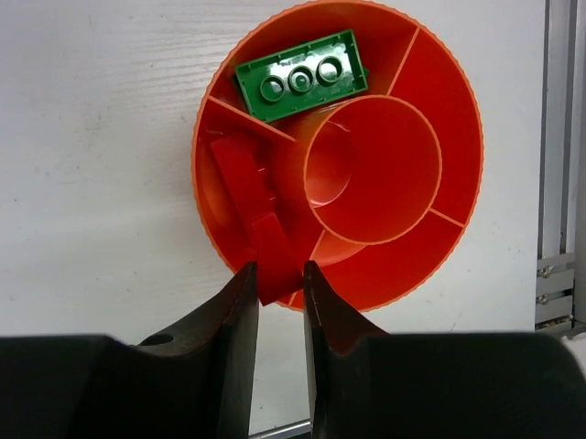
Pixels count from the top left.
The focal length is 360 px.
**Tell me how far it is between the surface at (396, 125) and the surface at (341, 128).**
around 6 cm

**Checking: how far is the surface at (255, 19) from my camera right now?**
around 24 cm

**Which is nearer in depth, the surface at (396, 125) or the surface at (341, 128)?**
the surface at (396, 125)

